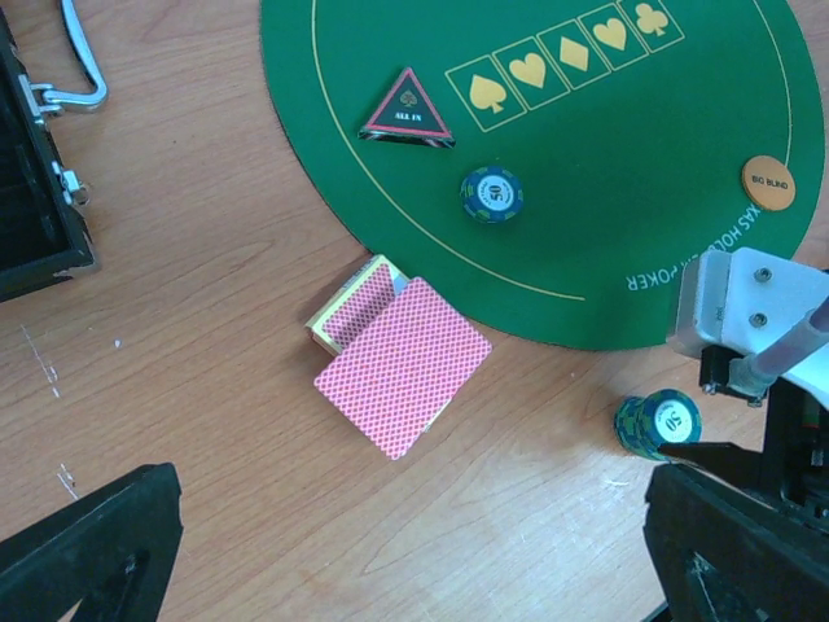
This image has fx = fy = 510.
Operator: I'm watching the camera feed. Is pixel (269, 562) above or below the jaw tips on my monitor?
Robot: Pixel (269, 562) appears below the jaw tips in the picture.
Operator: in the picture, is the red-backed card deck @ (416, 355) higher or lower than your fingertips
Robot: In the picture, the red-backed card deck @ (416, 355) appears higher than the fingertips.
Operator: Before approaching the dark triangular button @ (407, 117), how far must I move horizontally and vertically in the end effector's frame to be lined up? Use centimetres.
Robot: The alignment correction needed for the dark triangular button @ (407, 117) in the gripper's frame is 0.4 centimetres to the left and 4.8 centimetres up.
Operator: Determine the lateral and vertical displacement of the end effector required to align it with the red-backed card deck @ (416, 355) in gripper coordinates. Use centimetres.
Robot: To line the gripper up with the red-backed card deck @ (416, 355) in its own frame, it should move 0.2 centimetres to the right and 7.4 centimetres down.
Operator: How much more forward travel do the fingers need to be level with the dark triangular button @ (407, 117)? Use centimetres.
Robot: The dark triangular button @ (407, 117): 30.4 centimetres.
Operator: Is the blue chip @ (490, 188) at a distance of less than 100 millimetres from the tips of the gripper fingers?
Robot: no
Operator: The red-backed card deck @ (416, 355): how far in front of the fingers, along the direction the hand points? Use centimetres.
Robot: The red-backed card deck @ (416, 355) is 18.5 centimetres ahead.
